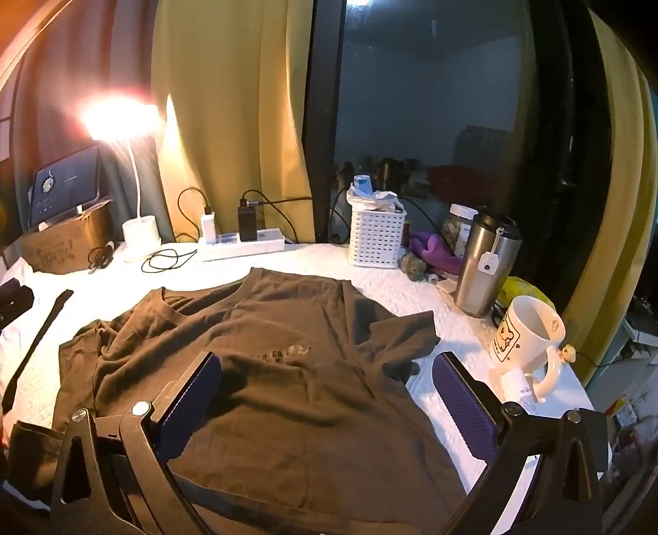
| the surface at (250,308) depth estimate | 37 centimeters |
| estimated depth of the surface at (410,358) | 27 centimeters |
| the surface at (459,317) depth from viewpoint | 37 centimeters |
